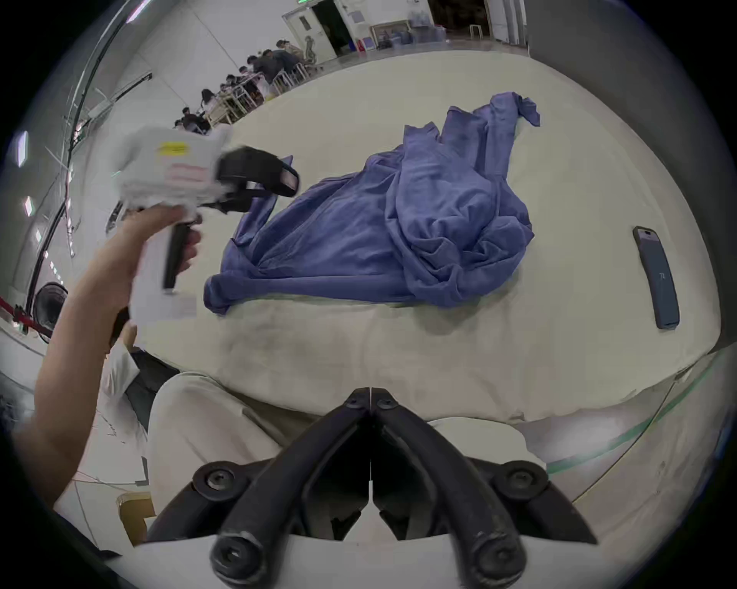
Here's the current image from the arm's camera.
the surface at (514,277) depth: 20.8 cm.
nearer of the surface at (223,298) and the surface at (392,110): The surface at (223,298).
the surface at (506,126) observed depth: 25.7 cm.
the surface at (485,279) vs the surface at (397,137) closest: The surface at (485,279).
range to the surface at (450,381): 19.7 cm.
